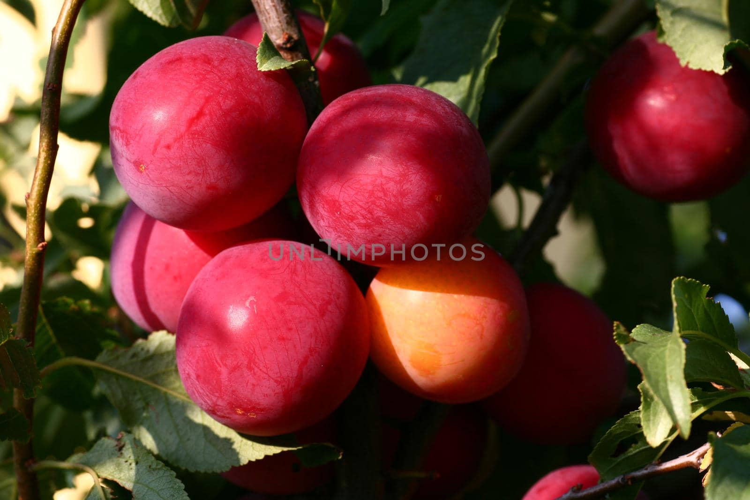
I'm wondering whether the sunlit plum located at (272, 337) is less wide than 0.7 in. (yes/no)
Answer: no
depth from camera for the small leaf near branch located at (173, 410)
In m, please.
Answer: 0.241 m
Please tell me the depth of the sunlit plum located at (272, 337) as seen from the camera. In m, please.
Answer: 0.214 m
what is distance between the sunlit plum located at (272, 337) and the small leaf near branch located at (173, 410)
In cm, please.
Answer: 4.2 cm
